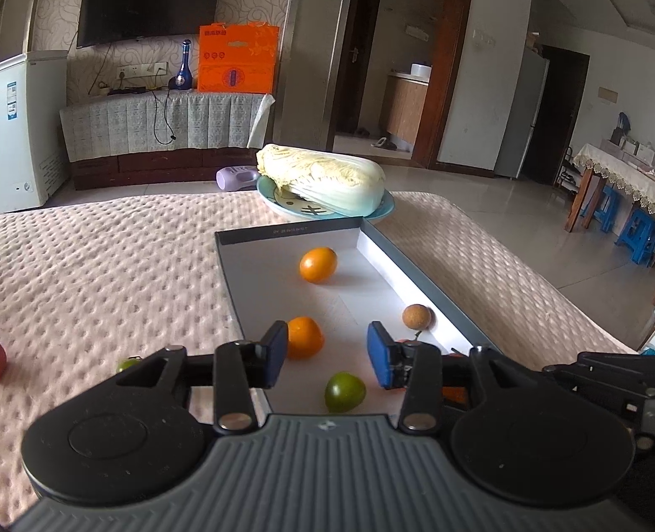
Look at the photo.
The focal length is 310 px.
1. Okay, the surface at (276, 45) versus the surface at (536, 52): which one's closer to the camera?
The surface at (276, 45)
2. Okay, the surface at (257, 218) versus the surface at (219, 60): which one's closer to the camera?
The surface at (257, 218)
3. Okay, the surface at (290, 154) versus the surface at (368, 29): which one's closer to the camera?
The surface at (290, 154)
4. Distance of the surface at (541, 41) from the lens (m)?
2.20 meters
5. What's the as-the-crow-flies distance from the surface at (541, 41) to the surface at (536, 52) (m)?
0.52 meters
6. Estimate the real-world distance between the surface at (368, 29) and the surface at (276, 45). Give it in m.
2.07 meters
